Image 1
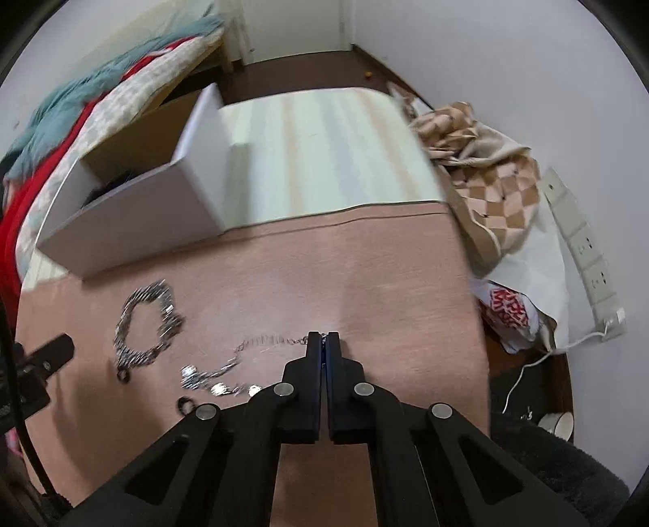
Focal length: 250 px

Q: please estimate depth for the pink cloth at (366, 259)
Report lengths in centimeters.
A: 14.9 cm.
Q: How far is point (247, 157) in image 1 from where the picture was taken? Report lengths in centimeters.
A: 19.8 cm.
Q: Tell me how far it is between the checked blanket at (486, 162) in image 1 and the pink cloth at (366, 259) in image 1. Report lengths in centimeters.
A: 53.1 cm.
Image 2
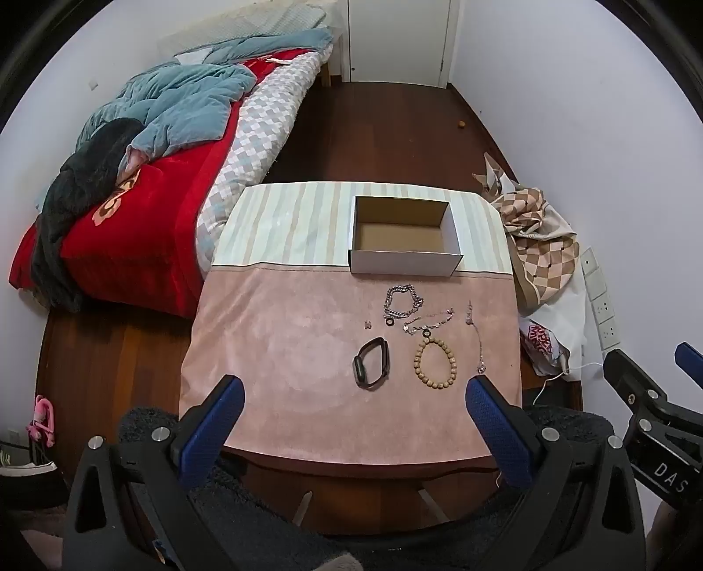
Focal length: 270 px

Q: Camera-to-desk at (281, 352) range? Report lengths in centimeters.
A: 39.8 cm.
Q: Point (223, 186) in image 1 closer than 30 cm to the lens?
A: Yes.
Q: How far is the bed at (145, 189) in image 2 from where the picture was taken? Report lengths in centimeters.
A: 50.8 cm.
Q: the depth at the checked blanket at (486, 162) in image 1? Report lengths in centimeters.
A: 44.8 cm.
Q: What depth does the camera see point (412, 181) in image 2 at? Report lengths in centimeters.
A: 118.2 cm.
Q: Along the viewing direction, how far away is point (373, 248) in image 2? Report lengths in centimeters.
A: 47.7 cm.
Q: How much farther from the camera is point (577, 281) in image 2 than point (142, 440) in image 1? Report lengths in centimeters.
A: 59.4 cm.
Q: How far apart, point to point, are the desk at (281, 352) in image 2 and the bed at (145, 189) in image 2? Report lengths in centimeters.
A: 58.2 cm.
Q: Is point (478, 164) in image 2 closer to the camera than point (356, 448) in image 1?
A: No.
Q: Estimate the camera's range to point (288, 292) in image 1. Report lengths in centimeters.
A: 14.3 cm.
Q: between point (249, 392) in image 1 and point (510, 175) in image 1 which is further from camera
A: Point (510, 175) in image 1.
